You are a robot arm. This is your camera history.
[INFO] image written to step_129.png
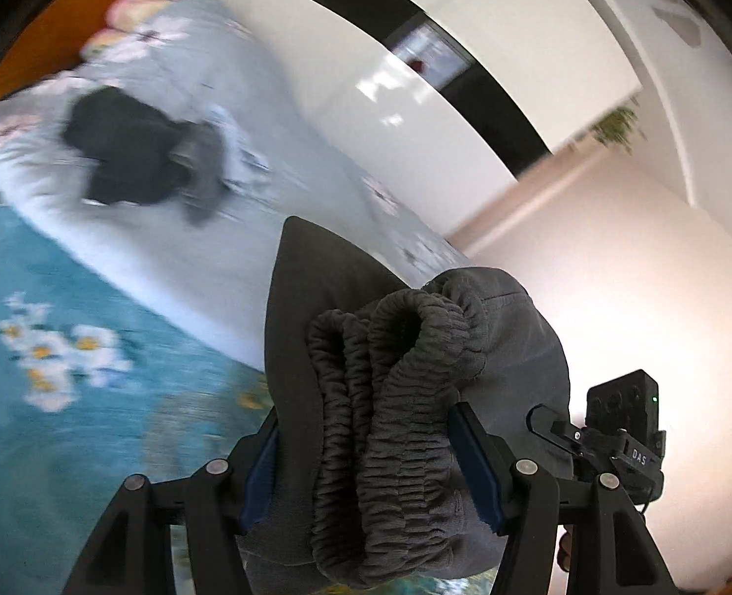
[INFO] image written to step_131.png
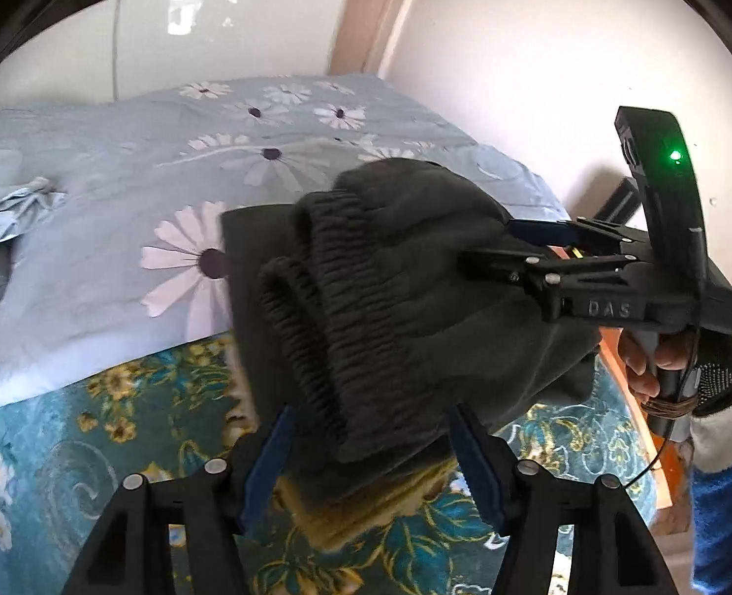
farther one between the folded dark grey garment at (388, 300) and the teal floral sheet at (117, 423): the teal floral sheet
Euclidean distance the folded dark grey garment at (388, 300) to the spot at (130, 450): 12 inches
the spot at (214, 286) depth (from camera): 12 inches
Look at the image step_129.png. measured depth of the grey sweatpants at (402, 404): 4 inches
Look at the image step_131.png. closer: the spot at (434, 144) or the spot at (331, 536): the spot at (331, 536)
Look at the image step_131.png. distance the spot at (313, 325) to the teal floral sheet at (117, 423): 11 inches
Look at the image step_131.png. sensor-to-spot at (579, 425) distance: 14 inches
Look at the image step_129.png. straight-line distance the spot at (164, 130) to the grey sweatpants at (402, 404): 24 inches
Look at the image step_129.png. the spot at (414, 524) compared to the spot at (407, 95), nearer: the spot at (414, 524)
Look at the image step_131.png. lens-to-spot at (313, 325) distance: 6 inches
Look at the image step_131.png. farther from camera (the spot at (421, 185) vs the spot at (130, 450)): the spot at (130, 450)
